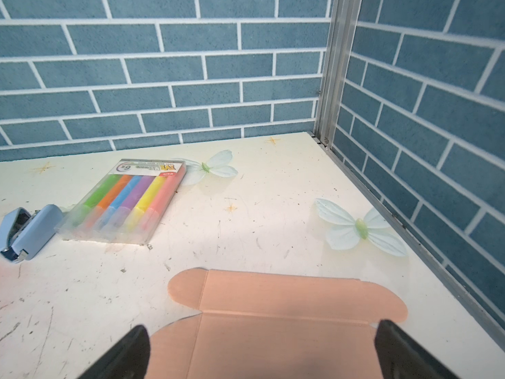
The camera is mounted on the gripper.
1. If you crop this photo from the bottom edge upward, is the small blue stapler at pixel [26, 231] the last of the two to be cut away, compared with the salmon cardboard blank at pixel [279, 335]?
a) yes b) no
a) yes
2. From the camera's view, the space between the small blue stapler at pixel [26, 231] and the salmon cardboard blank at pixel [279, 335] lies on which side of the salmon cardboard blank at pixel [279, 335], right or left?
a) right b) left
b) left
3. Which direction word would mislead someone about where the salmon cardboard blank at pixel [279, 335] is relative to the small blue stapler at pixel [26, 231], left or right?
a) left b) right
a) left
